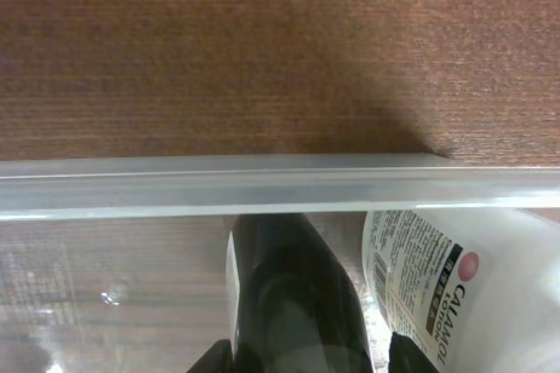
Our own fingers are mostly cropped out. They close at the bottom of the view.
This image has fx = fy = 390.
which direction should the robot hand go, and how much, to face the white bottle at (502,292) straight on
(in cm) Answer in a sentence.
Shift it 4.0 centimetres to the right and 2.6 centimetres up.
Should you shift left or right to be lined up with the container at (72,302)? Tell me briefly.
My answer: left.
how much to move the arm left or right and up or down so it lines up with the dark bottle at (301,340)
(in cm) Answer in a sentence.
It needs 0.1 centimetres to the right and 1.2 centimetres up.
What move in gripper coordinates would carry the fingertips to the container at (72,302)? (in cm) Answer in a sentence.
The TCP reaches the container at (72,302) after a tool-frame translation of 10.1 centimetres to the left, 3.7 centimetres down and 7.1 centimetres forward.
